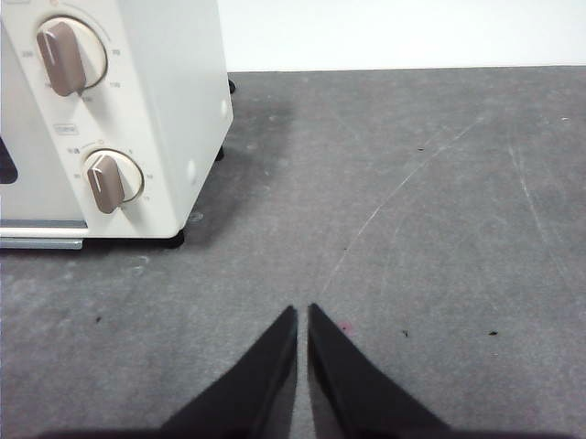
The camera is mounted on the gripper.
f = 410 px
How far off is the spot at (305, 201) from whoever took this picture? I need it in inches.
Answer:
about 14.6 inches
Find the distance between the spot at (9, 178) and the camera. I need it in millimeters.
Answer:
about 274 millimeters
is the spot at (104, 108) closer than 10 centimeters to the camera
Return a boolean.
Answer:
false
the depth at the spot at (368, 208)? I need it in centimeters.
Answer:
about 35.8 centimeters
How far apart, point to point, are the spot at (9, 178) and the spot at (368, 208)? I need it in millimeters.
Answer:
about 266 millimeters
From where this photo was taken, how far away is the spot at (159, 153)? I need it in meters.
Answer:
about 0.254 meters
